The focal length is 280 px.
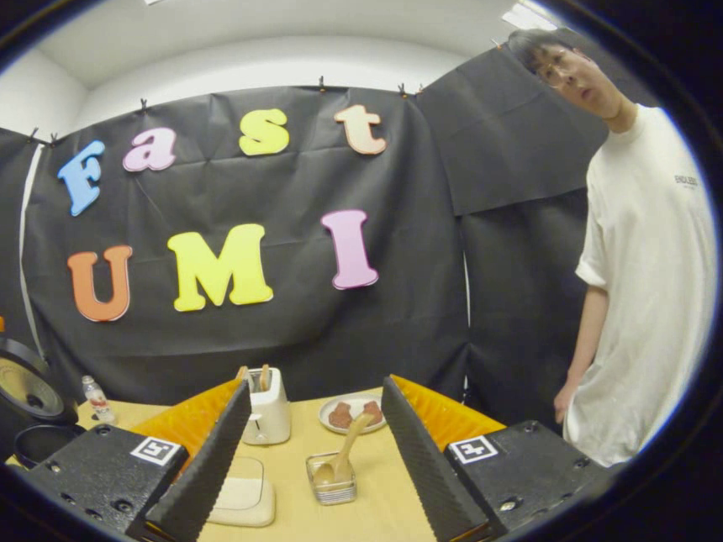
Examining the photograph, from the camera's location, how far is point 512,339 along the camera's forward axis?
838mm

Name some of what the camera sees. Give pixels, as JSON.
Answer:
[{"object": "clear chopstick holder", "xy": [333, 481]}, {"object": "white shirt", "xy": [641, 289]}, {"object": "pale flat dish", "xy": [244, 494]}]

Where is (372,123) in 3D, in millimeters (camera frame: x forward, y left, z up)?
(1038, -79, 741)

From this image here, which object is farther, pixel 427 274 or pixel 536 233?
pixel 427 274

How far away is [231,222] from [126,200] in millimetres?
448

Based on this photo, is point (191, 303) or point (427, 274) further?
point (427, 274)

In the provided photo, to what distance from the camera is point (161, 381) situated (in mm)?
678

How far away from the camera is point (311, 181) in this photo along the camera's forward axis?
3.059ft

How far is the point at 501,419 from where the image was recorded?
0.814 m

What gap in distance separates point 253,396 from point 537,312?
880 millimetres

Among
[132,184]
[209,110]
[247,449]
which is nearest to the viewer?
[247,449]

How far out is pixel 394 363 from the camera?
3.124 ft

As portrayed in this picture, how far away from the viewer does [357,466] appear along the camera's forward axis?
418 mm

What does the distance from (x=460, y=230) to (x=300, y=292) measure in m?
0.698

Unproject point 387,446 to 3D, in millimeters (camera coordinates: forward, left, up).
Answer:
(485, -82, -445)

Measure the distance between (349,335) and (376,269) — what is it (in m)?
0.283

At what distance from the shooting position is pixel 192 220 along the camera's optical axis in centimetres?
78.8

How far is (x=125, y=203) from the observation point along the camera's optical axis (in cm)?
67.0
